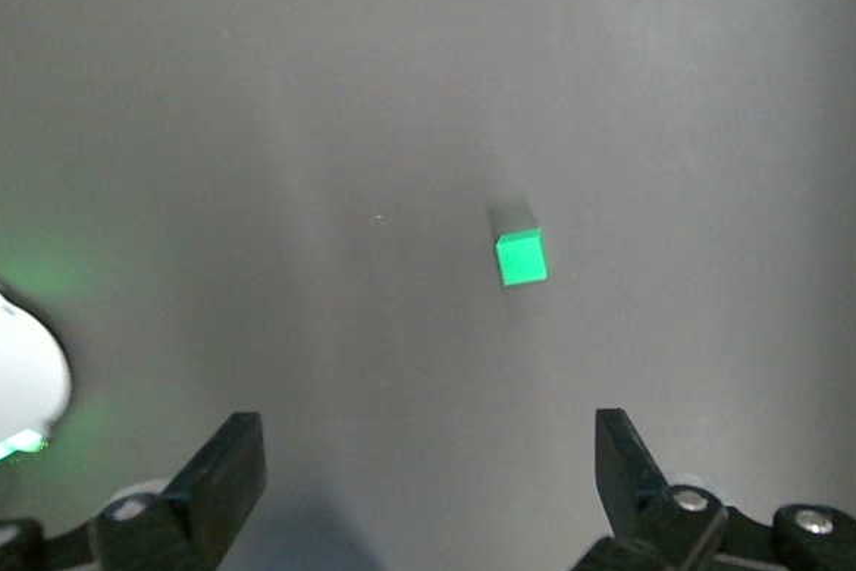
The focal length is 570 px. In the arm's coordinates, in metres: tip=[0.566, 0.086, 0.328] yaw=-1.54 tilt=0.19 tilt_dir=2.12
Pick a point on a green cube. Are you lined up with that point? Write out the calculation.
Green cube: pixel (523, 263)
Spot straight below the gripper: (517, 241)
Offset right in the image ≈ 0.005 m
Offset up in the image ≈ -0.017 m
Image right, in the arm's axes = (cos(yaw), sin(yaw)) = (cos(-1.54), sin(-1.54)) = (0.031, -1.000)
Image up, in the arm's axes = (-sin(yaw), cos(yaw)) = (1.000, 0.031)
Move = offset right × image right + offset up × image up = 0.005 × (0.031, -1.000) + (-0.017) × (1.000, 0.031) = (-0.017, -0.006) m
Goal = tip + move = (0.566, 0.086) + (-0.017, -0.006) = (0.549, 0.080) m
Length of the move = √((-0.017)² + (-0.006)²) = 0.018 m
Lined up (within 0.02 m)? 0.018 < 0.02, so yes
